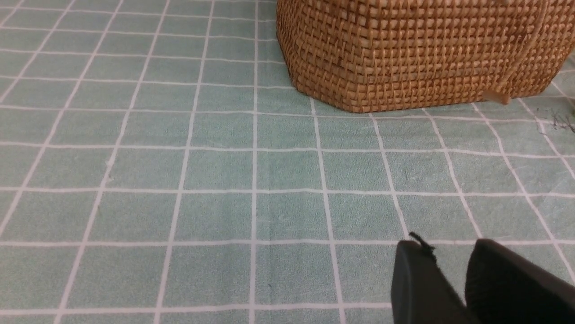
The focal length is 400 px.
What distance separates the basket at (404, 54) from the camera? No need to be exact. Reply in plain English.
In camera coordinates, the basket at (404, 54) has a depth of 30cm.

What's the camera depth reading for the spot at pixel (268, 190)? No need to be exact. Reply in plain English.
From the lens, the spot at pixel (268, 190) is about 27cm away.

What's the range from the camera to the spot at pixel (342, 203)? No need to be exact. Reply in plain English.
The spot at pixel (342, 203) appears at a camera distance of 26cm.

camera-to-spot at pixel (254, 35) minus camera-to-spot at pixel (39, 279)? No need to be exact. Reply in plain English.
The depth offset of the spot at pixel (254, 35) relative to the spot at pixel (39, 279) is 20cm.

In this picture, how far from the camera is the spot at pixel (339, 146)? No need to be exact. Reply in plain English.
The distance between the camera and the spot at pixel (339, 146) comes out to 30cm.

Roughly how far is the spot at pixel (339, 146) from the basket at (404, 54) in the actual scene? No need to be exact. Reply in plain English.
The distance of the spot at pixel (339, 146) from the basket at (404, 54) is about 8cm.

The spot at pixel (542, 144) — depth? No need to be exact. Reply in plain English.
The photo places the spot at pixel (542, 144) at a depth of 32cm.

